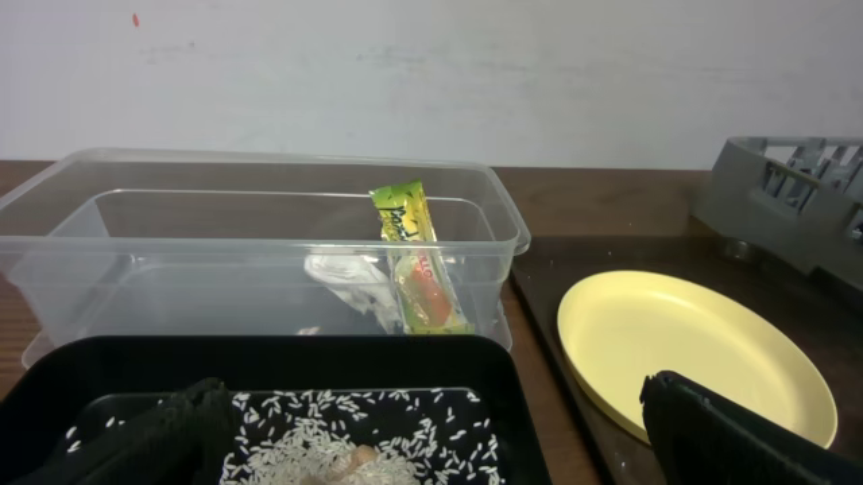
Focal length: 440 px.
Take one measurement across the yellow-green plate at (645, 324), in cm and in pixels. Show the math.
True span ≈ 17.4 cm
Edge pixels: (567, 354), (809, 361)
Apparent span = sqrt((809 - 567)^2 + (361 - 354)^2) = 242 px
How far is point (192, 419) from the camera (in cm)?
8.4
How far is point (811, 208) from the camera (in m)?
0.43
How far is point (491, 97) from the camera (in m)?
0.58
